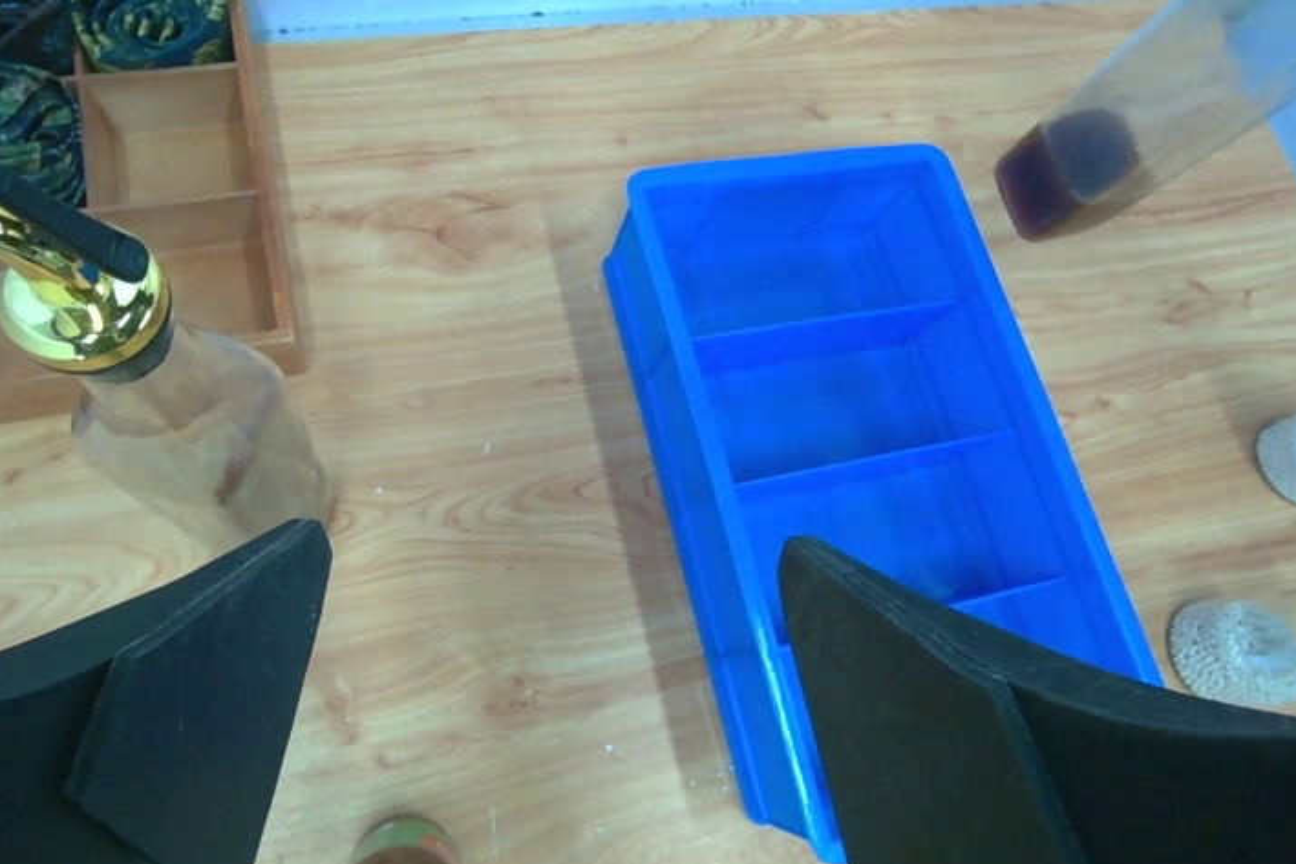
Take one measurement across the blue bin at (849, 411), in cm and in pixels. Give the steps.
Actual span ≈ 21.1 cm
Opposite edges: (677, 544), (1046, 394)
Span in pixels = √((1046 − 677)² + (544 − 394)²) = 398 px
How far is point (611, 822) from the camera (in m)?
0.401
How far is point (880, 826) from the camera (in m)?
0.103
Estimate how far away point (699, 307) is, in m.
0.493
